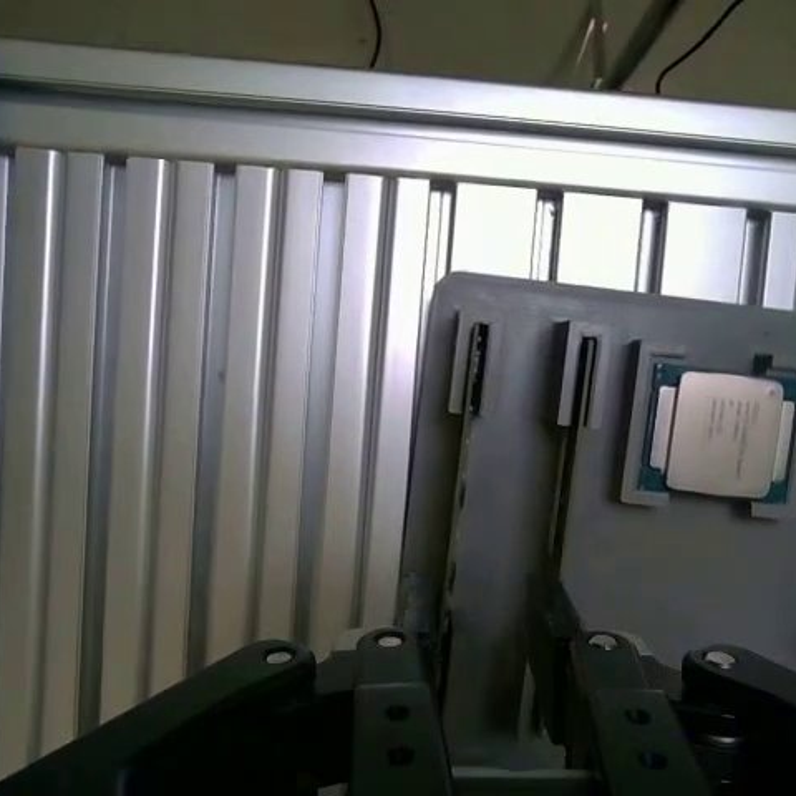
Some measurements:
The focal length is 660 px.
Measured across, the square silver processor chip comes to 3.8 cm.
